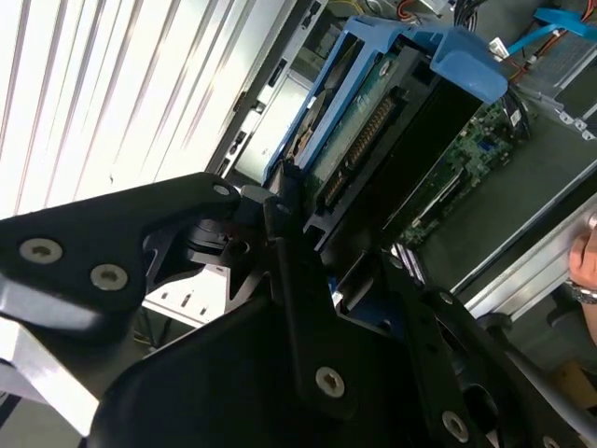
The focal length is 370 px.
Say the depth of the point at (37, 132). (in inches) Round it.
approx. 21in
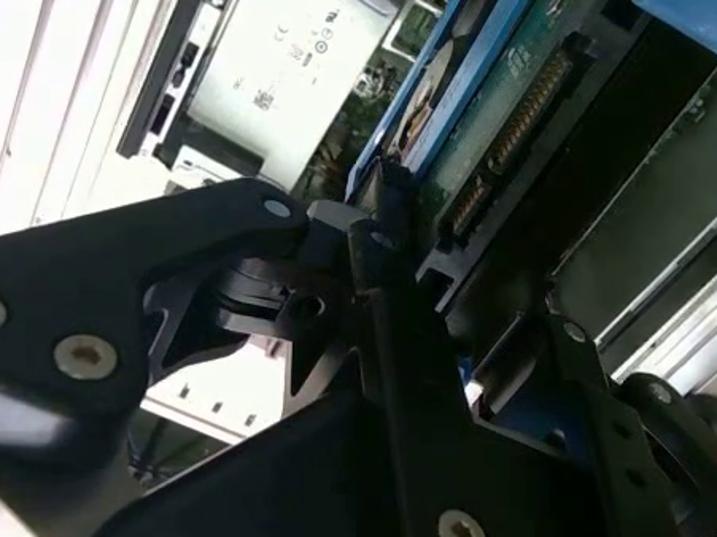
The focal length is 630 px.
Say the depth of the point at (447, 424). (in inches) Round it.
approx. 3in
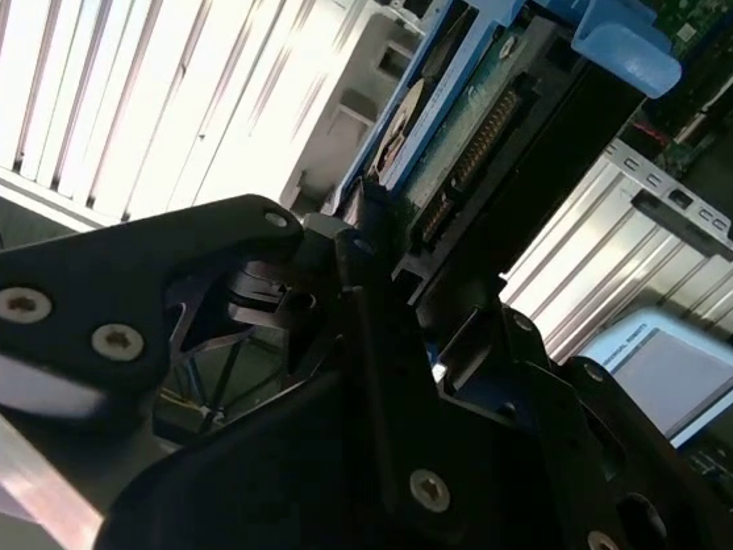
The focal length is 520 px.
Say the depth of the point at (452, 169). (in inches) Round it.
approx. 5in
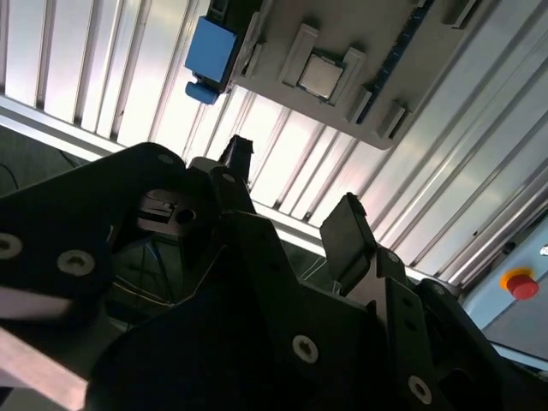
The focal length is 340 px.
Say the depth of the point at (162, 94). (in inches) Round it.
approx. 14in
